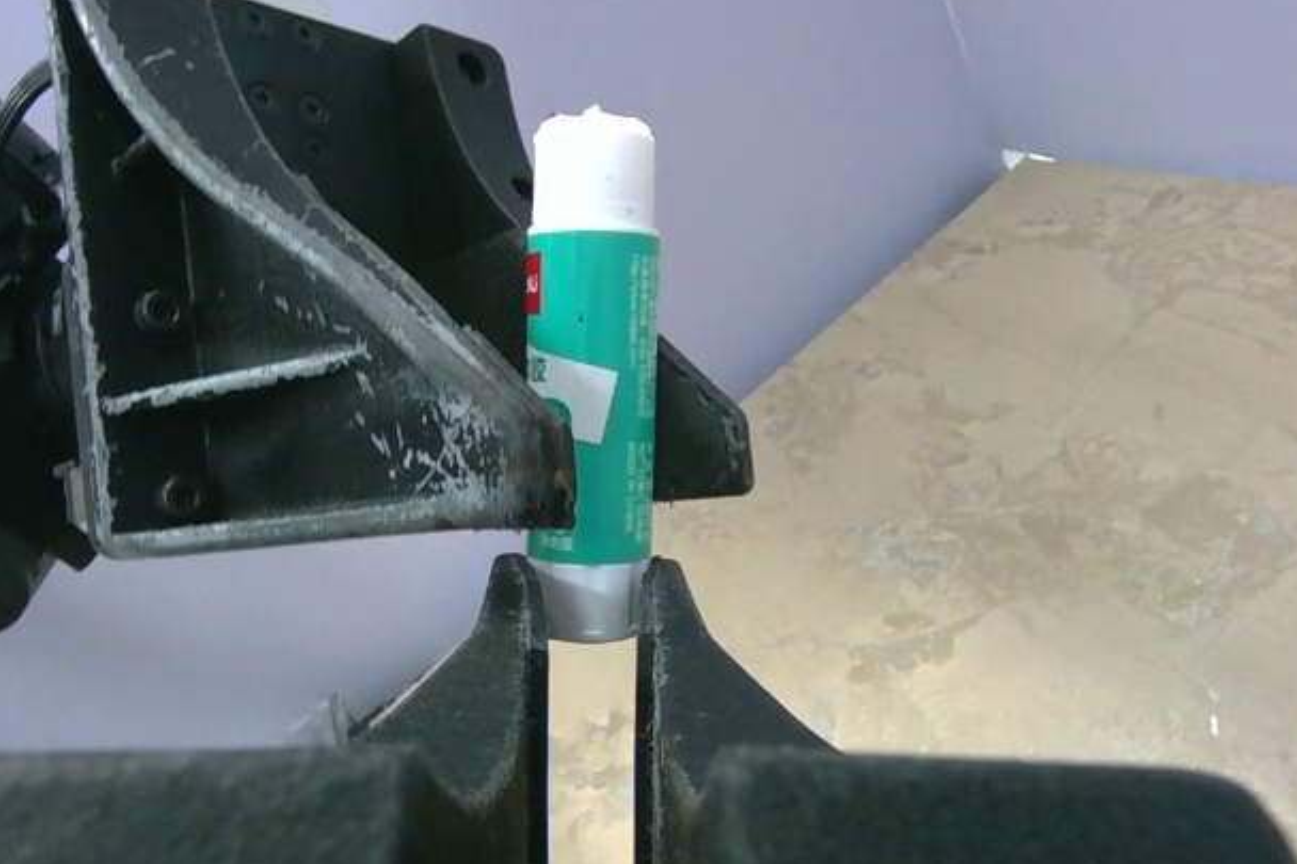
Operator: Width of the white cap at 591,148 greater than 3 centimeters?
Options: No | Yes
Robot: No
